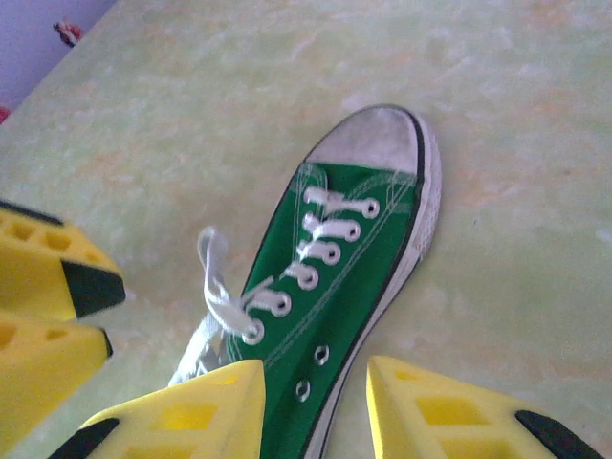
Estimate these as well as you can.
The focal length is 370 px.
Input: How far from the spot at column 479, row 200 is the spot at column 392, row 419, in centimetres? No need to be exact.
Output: Approx. 17 cm
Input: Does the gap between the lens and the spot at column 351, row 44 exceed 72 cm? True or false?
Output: False
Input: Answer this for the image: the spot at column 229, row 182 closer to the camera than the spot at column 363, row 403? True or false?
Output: False
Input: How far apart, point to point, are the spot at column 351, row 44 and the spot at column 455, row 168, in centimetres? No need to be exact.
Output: Approx. 16 cm
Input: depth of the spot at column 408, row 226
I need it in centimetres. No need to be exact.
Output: Approx. 19 cm
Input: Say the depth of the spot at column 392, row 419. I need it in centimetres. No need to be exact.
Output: Approx. 7 cm
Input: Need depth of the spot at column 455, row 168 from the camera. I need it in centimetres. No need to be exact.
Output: Approx. 23 cm
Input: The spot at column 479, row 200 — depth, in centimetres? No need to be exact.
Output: Approx. 21 cm
